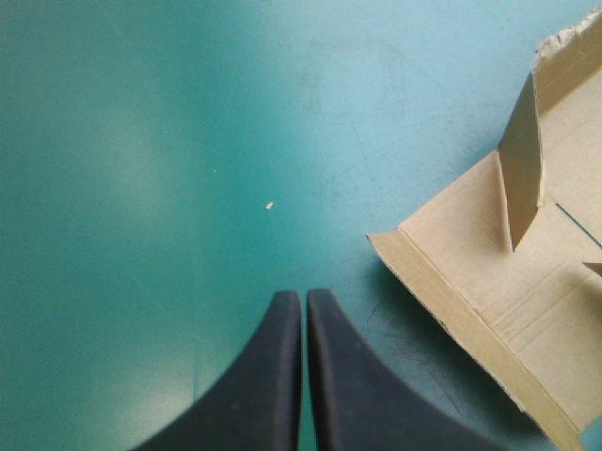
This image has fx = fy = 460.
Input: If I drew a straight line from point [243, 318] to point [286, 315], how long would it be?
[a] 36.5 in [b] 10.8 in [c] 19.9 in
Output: b
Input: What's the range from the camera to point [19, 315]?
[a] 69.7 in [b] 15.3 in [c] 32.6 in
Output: b
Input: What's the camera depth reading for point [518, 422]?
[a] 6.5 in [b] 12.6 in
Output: b
